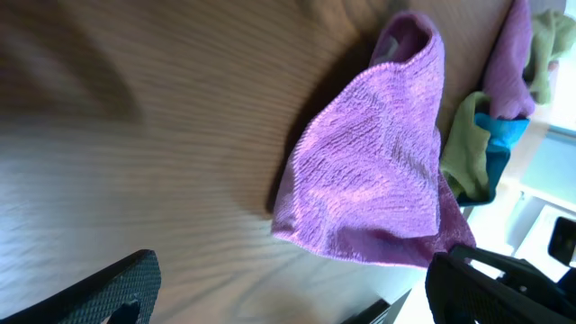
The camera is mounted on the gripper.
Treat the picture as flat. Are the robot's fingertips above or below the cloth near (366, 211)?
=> below
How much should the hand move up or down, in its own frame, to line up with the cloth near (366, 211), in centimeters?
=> down 8.2 cm
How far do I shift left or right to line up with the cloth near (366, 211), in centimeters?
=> right 6.9 cm
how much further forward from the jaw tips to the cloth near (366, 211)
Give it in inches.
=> 5.7 in
